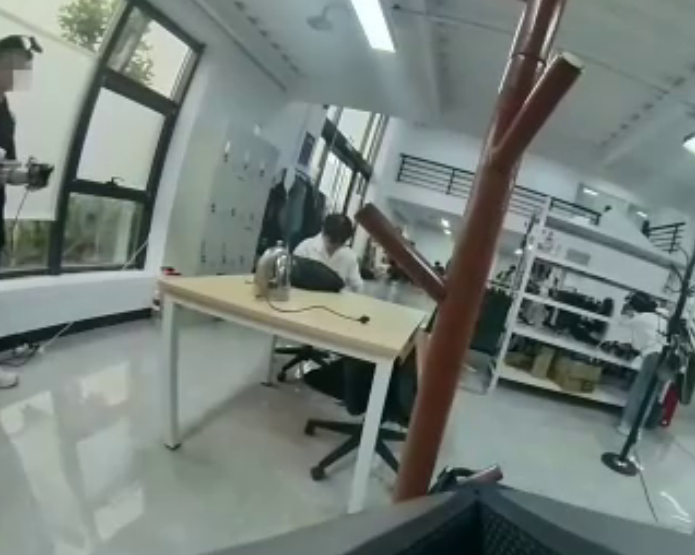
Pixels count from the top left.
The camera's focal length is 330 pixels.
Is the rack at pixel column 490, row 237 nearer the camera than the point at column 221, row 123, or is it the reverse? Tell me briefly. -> It's the rack at pixel column 490, row 237.
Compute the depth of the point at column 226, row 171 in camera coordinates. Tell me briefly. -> The camera is 10.0 feet from the point at column 226, row 171.
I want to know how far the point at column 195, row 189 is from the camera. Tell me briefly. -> 10.0 feet, roughly.
